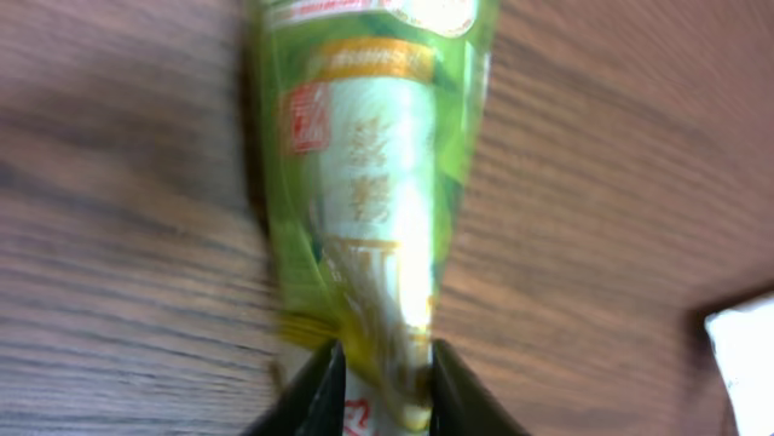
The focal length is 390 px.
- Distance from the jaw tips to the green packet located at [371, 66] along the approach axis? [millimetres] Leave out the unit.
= 19
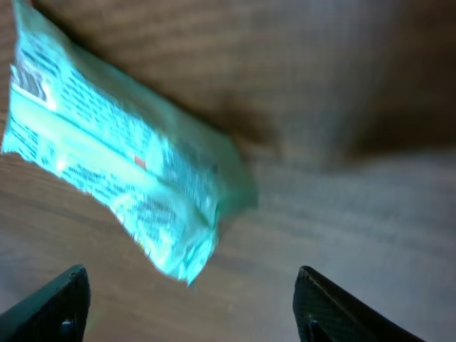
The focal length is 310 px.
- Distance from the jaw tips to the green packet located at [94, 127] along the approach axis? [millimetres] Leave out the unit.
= 42
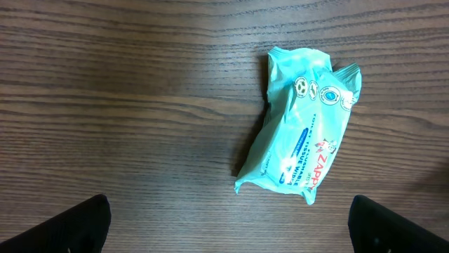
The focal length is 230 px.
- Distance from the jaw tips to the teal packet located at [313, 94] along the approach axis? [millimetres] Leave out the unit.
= 81
